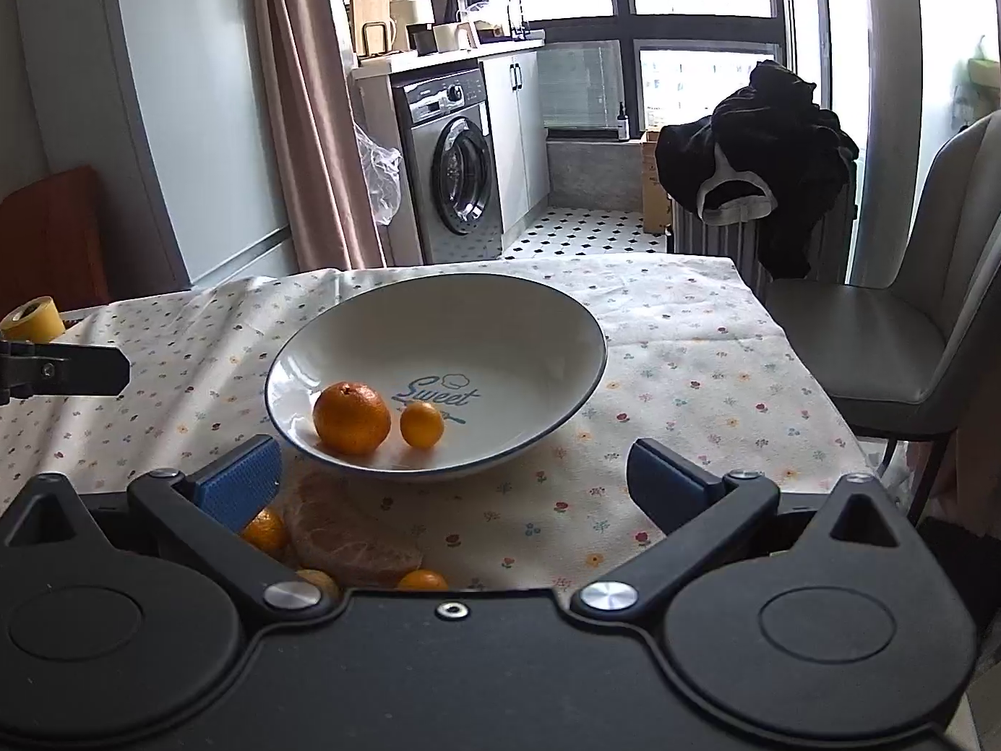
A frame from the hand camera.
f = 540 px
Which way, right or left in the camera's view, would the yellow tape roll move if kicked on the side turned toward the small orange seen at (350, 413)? Left.
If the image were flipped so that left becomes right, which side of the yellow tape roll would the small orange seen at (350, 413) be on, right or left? Left.
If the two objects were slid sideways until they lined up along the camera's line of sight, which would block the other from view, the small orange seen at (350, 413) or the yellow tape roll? The small orange.
